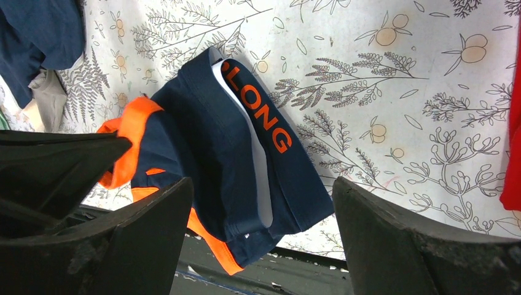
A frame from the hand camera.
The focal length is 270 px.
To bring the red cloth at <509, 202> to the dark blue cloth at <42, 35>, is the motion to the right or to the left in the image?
Left.
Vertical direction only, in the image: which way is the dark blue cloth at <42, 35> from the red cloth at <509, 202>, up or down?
Up.
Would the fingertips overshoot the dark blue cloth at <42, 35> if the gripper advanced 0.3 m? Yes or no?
Yes.
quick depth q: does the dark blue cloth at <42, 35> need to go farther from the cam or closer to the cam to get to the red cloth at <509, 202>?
Closer.
